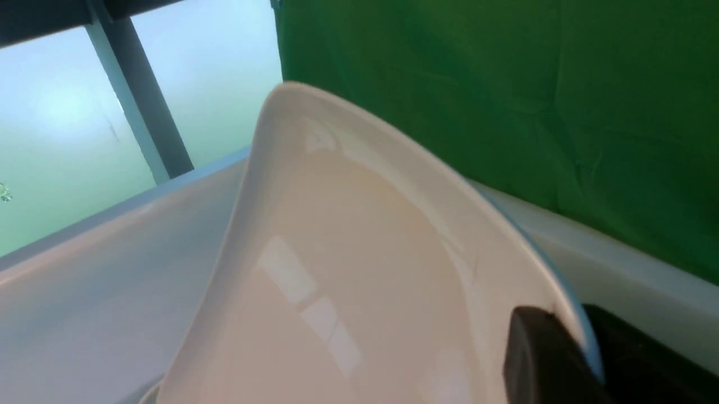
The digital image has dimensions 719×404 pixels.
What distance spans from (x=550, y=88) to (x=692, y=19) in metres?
0.08

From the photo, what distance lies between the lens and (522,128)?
313 mm

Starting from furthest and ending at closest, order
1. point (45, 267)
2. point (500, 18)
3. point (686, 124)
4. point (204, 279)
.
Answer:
1. point (204, 279)
2. point (45, 267)
3. point (500, 18)
4. point (686, 124)

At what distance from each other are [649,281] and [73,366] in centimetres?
40.4

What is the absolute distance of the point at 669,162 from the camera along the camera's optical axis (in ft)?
0.83

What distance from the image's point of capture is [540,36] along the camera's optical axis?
0.28 metres

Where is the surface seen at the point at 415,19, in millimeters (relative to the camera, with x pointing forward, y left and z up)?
(343, -31, 129)

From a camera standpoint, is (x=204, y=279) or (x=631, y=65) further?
(x=204, y=279)

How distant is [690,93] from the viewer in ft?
0.76

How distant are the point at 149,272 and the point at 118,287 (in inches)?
0.95

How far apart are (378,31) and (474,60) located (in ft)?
0.30

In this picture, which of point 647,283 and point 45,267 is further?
point 45,267

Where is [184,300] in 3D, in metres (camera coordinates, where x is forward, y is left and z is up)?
(0.435, 0.158, -0.076)

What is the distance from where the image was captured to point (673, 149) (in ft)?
0.81

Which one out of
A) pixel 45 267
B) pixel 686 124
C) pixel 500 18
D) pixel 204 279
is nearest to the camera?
pixel 686 124

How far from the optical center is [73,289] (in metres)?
0.37

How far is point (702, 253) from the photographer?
0.853 ft

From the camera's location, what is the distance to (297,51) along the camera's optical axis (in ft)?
1.59

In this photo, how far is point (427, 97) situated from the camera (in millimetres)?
367

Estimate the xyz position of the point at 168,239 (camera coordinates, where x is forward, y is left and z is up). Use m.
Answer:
(0.406, 0.160, -0.022)

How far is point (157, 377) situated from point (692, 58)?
450 mm

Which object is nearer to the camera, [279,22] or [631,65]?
[631,65]

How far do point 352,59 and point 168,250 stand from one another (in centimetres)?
21.5
